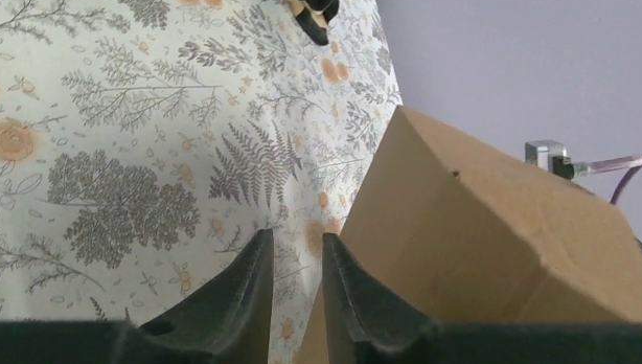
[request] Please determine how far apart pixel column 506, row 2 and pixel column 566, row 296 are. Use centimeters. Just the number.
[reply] 84
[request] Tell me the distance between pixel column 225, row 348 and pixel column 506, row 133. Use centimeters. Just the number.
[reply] 85
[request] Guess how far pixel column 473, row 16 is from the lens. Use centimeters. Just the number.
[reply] 85
